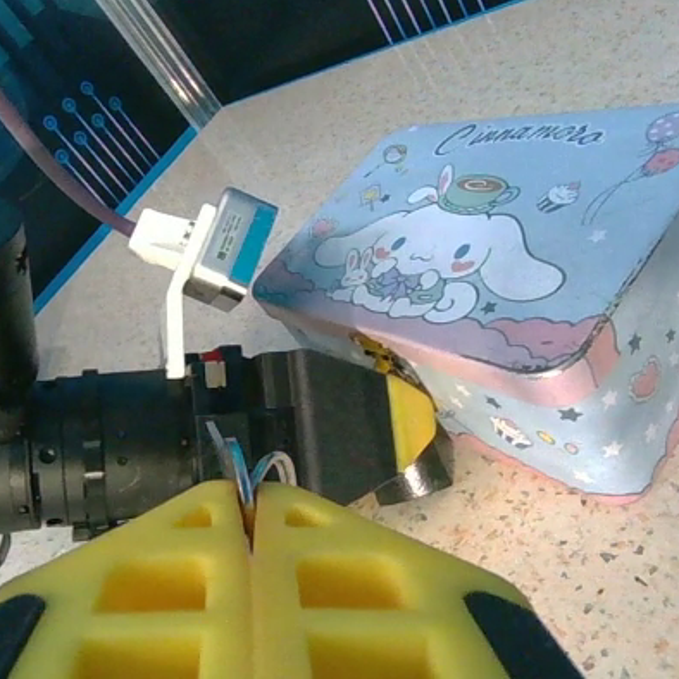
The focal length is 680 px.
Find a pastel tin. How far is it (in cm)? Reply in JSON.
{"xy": [567, 269], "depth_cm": 21.8}
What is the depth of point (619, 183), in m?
0.231
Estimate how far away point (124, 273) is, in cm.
67.5
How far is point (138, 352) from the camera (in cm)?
53.0
